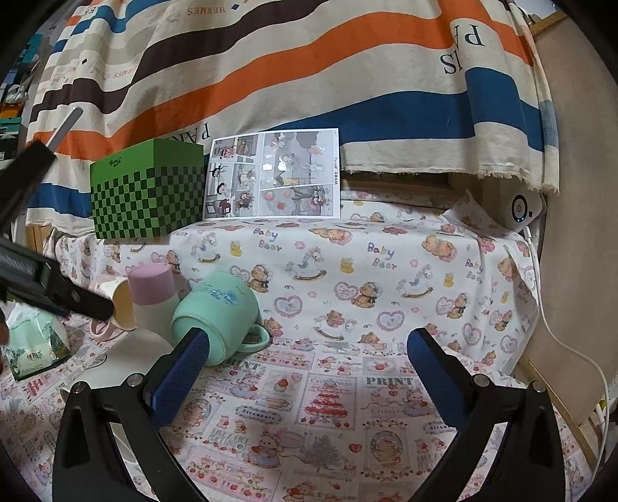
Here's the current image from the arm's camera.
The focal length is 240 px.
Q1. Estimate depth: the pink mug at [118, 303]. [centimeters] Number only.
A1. 26.7

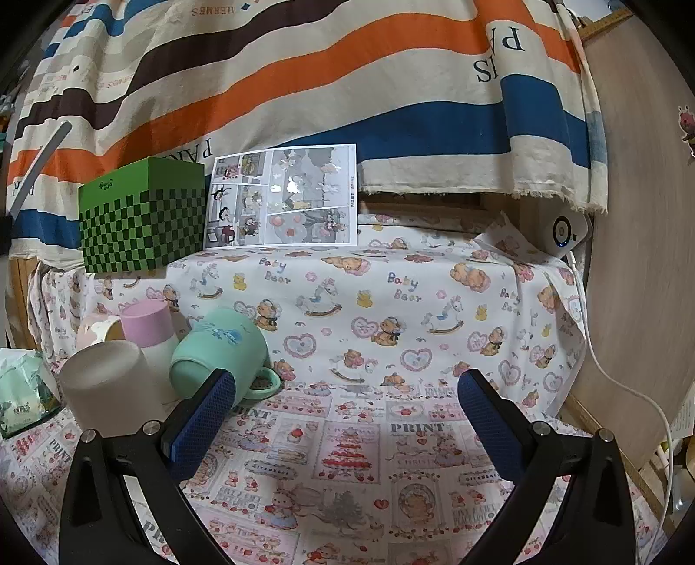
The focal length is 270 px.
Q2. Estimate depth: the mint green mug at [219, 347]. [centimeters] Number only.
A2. 22.7

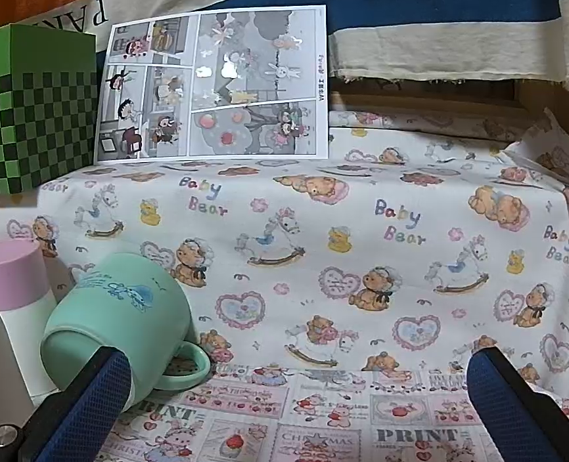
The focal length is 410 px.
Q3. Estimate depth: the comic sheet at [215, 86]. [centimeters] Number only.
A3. 36.1

